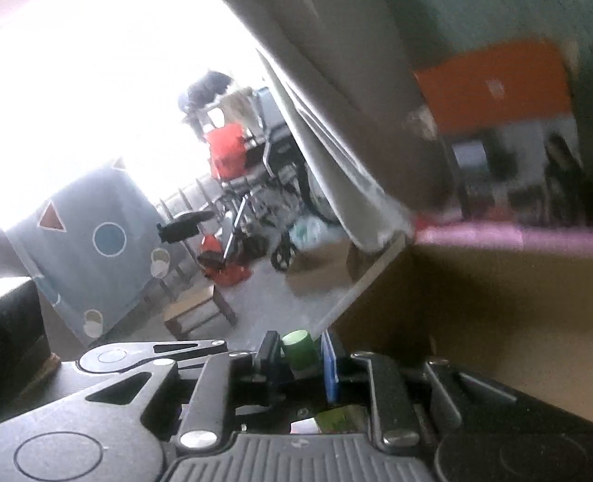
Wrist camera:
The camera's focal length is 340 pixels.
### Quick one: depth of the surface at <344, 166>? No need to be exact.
53 inches

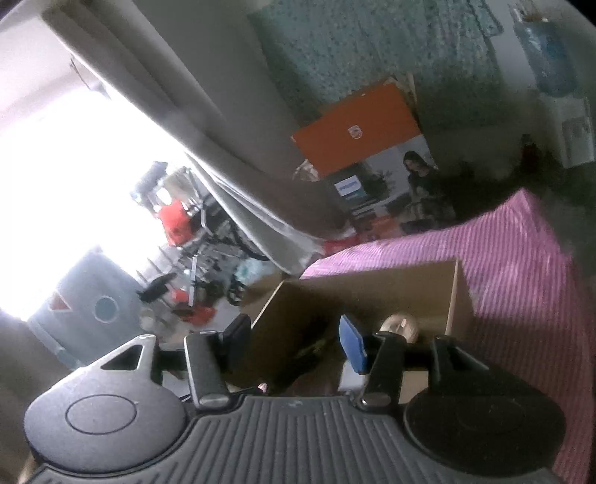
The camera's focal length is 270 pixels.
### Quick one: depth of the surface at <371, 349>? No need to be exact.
4 inches

